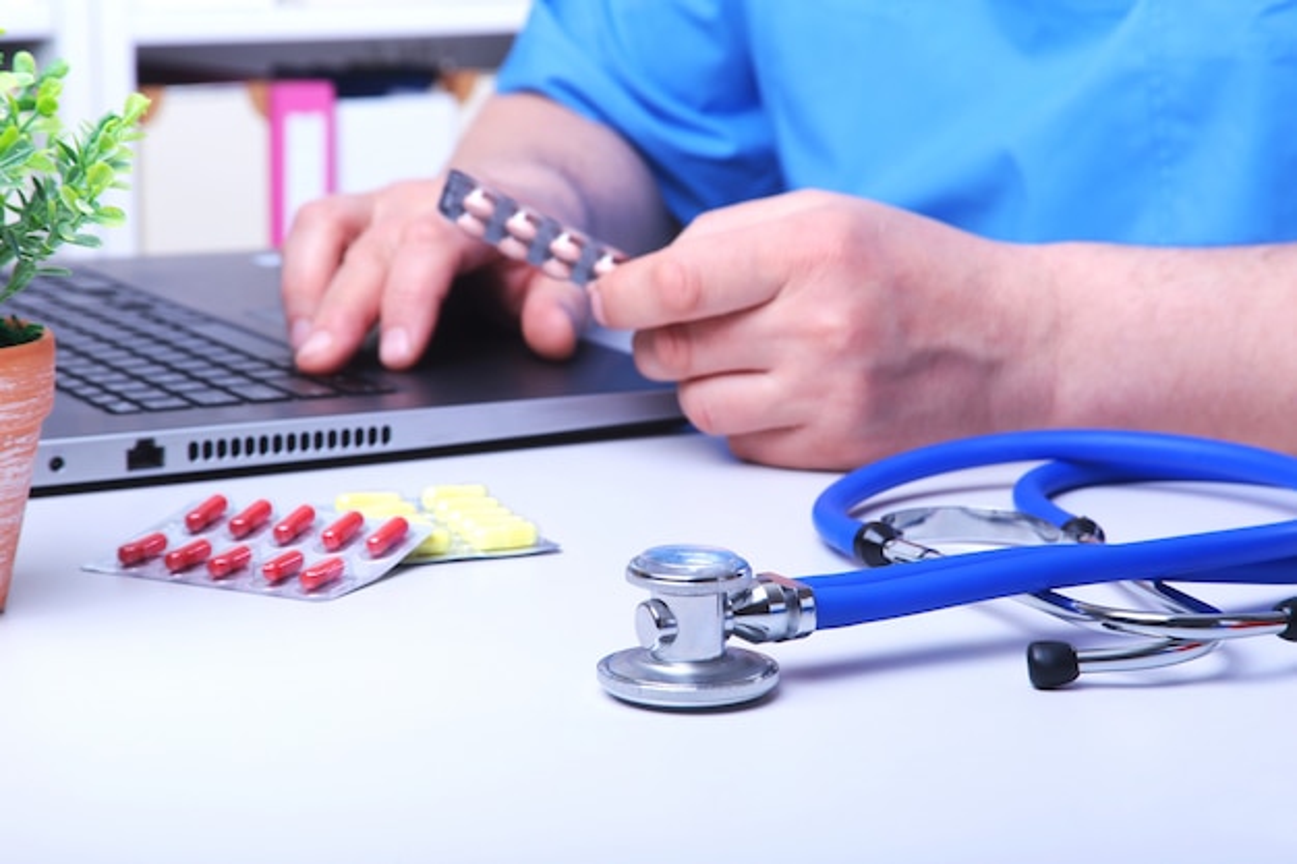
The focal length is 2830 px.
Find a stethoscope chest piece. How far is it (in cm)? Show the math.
Position in the image: (686, 635)
Edges: (686, 707), (688, 545)
Size in pixels = √((688 - 686)² + (707 - 545)²) = 162 px
Real size ≈ 4.1 cm
Distance = focal length × real size / size in pixels = 2830 × 4.1 / 162 = 71.6 cm
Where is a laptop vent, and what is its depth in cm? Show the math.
Position in the image: (289, 444)
Edges: (189, 452), (390, 436)
Size in pixels = √((390 - 189)² + (452 - 436)²) = 202 px
Real size ≈ 6.6 cm
Distance = focal length × real size / size in pixels = 2830 × 6.6 / 202 = 92.5 cm
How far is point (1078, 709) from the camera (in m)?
0.719
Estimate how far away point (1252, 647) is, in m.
0.760
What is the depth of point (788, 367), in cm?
93.2
